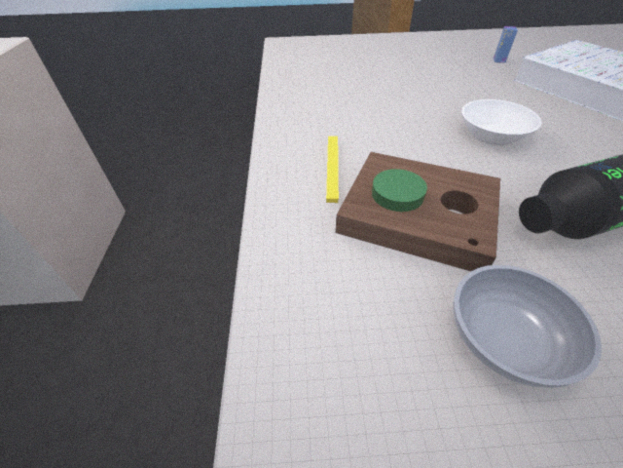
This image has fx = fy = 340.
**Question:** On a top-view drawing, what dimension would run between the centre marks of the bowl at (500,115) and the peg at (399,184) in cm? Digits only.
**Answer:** 20.0

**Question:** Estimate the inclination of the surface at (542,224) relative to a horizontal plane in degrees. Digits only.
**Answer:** 90

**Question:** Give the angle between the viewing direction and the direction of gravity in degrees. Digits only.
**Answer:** 44

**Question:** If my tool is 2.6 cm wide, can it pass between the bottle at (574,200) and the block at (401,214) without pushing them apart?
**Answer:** No.

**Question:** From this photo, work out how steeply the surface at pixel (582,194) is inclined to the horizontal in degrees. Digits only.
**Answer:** 40

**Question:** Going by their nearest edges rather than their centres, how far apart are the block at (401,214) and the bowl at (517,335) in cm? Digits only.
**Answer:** 1.2

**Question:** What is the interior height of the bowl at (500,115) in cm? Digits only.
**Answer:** 2.3

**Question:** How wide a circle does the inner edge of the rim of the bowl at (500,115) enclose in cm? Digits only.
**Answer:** 8.1

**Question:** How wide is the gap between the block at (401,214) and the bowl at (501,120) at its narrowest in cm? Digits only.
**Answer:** 8.1

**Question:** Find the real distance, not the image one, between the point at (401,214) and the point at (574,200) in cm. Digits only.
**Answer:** 12.8

